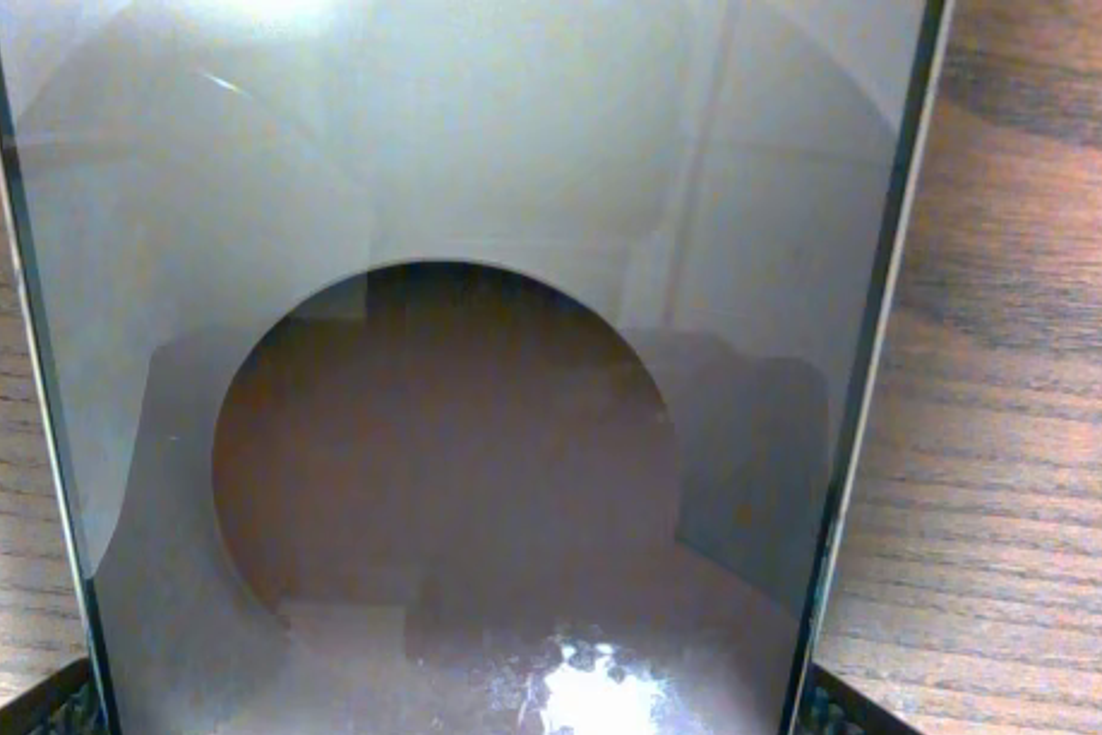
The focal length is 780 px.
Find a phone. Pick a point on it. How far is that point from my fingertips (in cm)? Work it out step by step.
Where the fingertips would meet: pixel (443, 709), depth ≈ 9.5 cm
Phone: pixel (457, 248), depth ≈ 7.0 cm
Ahead = object depth − fingertip depth = 7.0 − 9.5 = -2.5 cm
Right of the fingertips ≈ 0.2 cm
Down from the fingertips ≈ -5.0 cm
Distance = √(ahead² + right² + down²) = √((-2.5)² + 0.2² + (-5.0)²) = 5.6 cm
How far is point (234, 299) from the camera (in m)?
0.072
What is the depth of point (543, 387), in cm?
7.4
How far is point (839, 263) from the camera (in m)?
0.073
